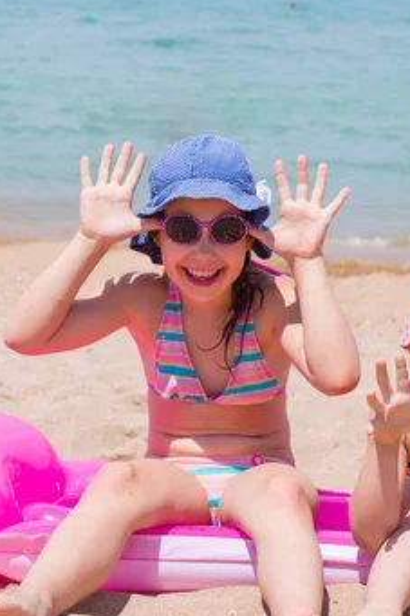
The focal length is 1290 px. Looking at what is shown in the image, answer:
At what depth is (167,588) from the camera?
347 cm

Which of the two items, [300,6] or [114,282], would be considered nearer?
[114,282]

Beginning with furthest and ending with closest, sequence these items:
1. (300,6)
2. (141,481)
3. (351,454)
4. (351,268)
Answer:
(300,6), (351,268), (351,454), (141,481)

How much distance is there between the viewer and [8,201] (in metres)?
10.6

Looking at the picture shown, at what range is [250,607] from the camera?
130 inches

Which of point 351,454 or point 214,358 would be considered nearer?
point 214,358

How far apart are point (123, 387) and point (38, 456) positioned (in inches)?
62.6

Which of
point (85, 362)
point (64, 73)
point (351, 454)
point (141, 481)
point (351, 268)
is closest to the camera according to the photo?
point (141, 481)

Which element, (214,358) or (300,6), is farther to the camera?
(300,6)

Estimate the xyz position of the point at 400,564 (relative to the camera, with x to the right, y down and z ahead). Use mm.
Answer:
(493, 647, 3277)

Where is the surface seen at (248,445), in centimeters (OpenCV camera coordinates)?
(13, 39, 374)

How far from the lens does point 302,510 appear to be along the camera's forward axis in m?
3.37

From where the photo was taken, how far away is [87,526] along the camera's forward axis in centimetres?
327

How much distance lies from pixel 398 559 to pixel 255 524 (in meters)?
0.37

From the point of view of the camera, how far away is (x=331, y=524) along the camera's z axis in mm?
3754

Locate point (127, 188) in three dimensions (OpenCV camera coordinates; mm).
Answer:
(-223, -342, 3701)

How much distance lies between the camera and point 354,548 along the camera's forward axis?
350 cm

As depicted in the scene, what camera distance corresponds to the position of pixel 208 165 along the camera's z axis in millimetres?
3515

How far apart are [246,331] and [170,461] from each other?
428 mm

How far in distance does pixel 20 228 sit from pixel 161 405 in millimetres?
6131

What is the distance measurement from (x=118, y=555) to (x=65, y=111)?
41.7 feet

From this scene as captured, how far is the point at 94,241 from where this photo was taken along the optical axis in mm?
3618

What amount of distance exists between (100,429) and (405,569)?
2013mm
